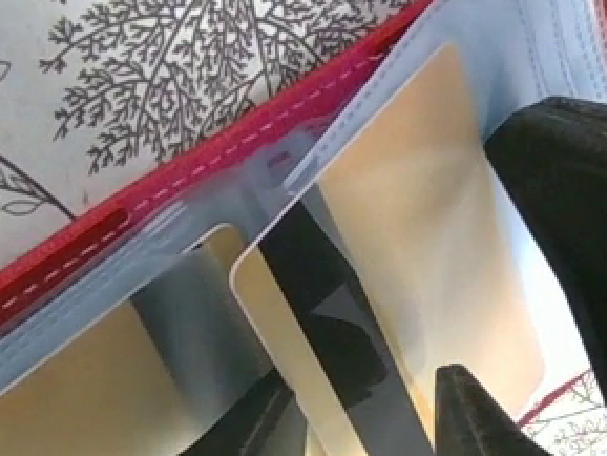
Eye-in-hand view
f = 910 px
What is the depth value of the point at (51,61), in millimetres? Approximately 112 mm.
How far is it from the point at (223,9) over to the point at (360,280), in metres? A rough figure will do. Roughly 0.05 m in a straight line.
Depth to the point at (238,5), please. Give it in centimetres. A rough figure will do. It's 12 cm away.
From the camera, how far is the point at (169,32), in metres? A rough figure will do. 0.12 m.
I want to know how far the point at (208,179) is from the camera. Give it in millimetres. That's 128 mm.
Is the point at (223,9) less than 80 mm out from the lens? No
